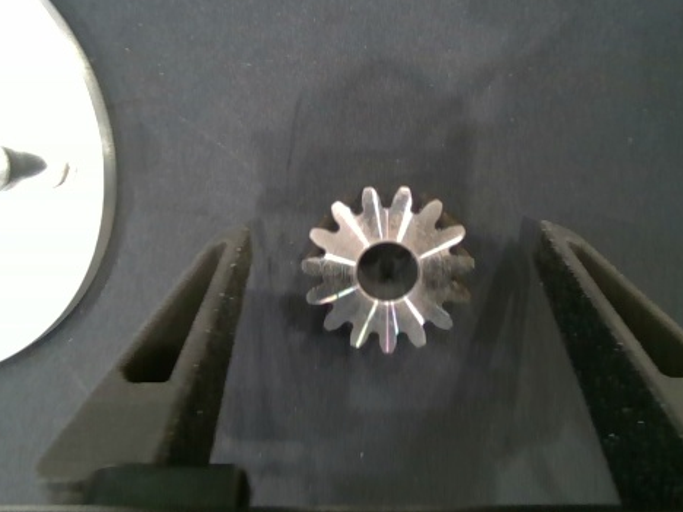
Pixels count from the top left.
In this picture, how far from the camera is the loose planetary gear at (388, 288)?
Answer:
11.8 cm
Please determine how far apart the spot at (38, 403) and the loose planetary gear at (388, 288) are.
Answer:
12.6 cm
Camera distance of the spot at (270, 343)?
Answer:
14.7 cm
